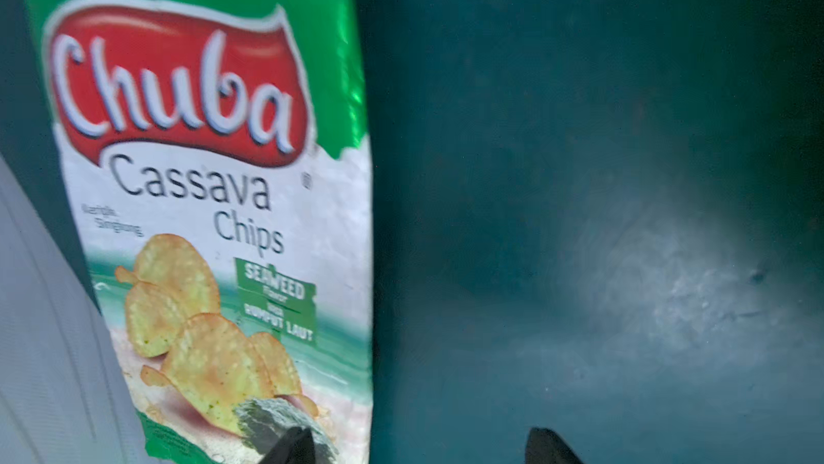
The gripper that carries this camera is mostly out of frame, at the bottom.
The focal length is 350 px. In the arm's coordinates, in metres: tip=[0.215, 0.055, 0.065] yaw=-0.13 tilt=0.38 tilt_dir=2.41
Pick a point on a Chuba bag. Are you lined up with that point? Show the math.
Chuba bag: pixel (210, 222)
Spot straight below the gripper: (462, 344)
Offset right in the image ≈ -0.114 m
Offset up in the image ≈ 0.047 m
Image right, in the arm's axes = (cos(yaw), sin(yaw)) = (cos(-0.13), sin(-0.13)) = (0.992, -0.130)
Image up, in the arm's axes = (-sin(yaw), cos(yaw)) = (0.130, 0.992)
Move = offset right * image right + offset up * image up = -0.114 * (0.992, -0.130) + 0.047 * (0.130, 0.992) = (-0.107, 0.061) m
Target = tip + move = (0.215, 0.055) + (-0.107, 0.061) = (0.108, 0.116) m
Length of the move = sqrt((-0.107)^2 + 0.061^2) = 0.123 m
Lined up (within 0.02 m)? 0.123 >= 0.02, so no
